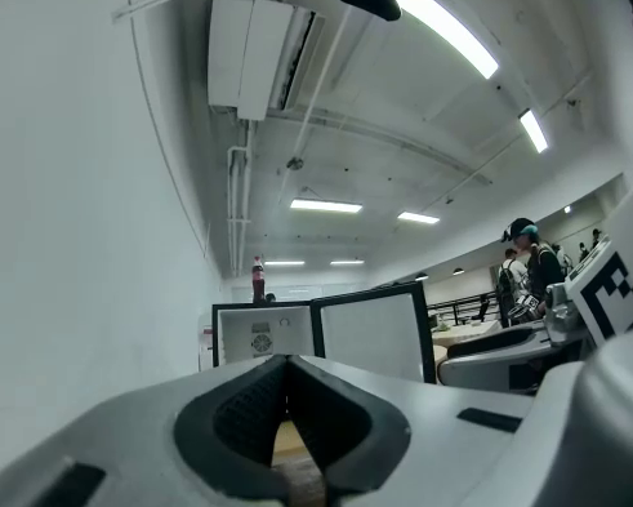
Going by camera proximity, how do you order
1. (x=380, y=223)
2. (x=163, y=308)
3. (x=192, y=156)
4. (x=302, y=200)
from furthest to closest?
(x=380, y=223) > (x=302, y=200) > (x=192, y=156) > (x=163, y=308)

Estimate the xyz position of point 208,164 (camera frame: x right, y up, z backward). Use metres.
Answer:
(-1.466, 1.271, -2.315)

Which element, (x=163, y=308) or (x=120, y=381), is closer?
(x=120, y=381)

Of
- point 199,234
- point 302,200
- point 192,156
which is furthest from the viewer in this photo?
point 302,200

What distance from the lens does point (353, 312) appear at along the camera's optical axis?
69.0 cm

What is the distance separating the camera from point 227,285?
579.3 centimetres

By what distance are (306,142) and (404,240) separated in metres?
4.59

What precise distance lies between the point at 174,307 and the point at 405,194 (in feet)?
15.54

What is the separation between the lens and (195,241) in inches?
74.68

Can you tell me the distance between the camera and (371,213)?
16.249 ft

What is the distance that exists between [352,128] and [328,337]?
2.65 meters

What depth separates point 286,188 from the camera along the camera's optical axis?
364.4 cm

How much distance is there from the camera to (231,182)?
2.05m

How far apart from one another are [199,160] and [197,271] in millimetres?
1393

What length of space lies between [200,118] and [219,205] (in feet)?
6.76

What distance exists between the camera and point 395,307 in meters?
0.64

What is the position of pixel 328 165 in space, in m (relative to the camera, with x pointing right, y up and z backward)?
(0.227, 1.506, -3.226)

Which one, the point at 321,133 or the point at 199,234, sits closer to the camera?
the point at 199,234

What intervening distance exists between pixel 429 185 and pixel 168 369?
16.931 feet

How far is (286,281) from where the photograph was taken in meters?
6.22

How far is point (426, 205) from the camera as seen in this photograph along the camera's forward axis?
188.69 inches

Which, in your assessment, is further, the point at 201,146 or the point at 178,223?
the point at 201,146

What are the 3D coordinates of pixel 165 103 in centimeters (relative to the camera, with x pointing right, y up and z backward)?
(-84.6, 91.4, -77.4)
